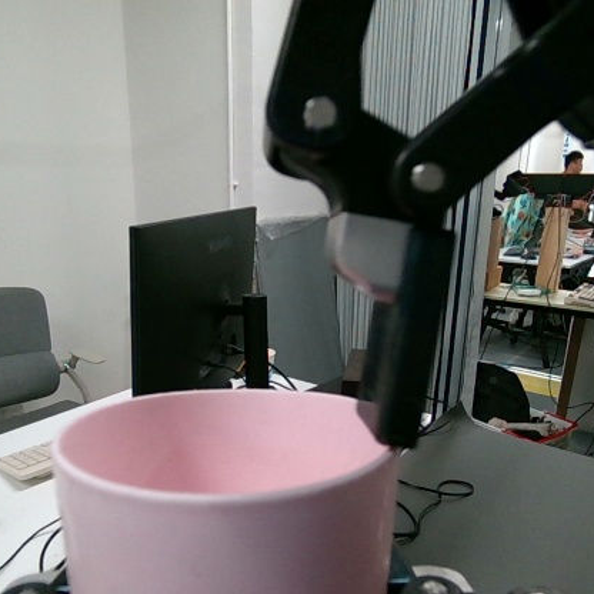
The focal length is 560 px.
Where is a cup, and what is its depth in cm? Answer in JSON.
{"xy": [227, 529], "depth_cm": 8.3}
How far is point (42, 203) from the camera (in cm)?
225.1
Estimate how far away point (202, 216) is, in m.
0.85
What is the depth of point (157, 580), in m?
0.09
